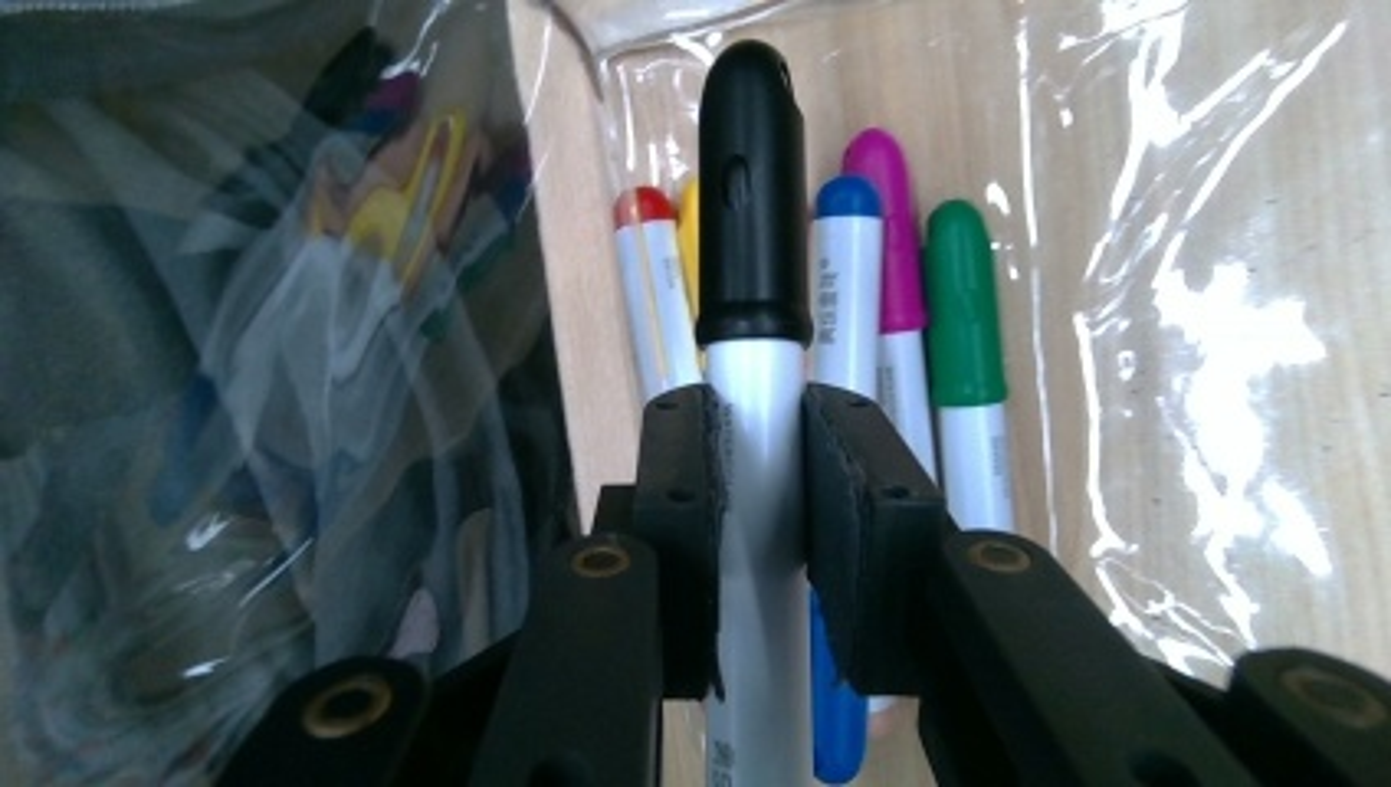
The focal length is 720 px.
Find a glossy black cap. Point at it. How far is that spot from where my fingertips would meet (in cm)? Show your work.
Where the fingertips would meet: at (750, 435), depth ≈ 11.2 cm
Glossy black cap: at (749, 116), depth ≈ 11.4 cm
Ahead = object depth - fingertip depth = 11.4 - 11.2 = 0.2 cm
Right of the fingertips ≈ 0.0 cm
Down from the fingertips ≈ -5.1 cm
Total distance = √(ahead² + right² + down²) = √(0.2² + 0.0² + (-5.1)²) = 5.1 cm
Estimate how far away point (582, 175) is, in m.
0.184
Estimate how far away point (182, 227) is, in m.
0.214
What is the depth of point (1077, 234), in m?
0.169
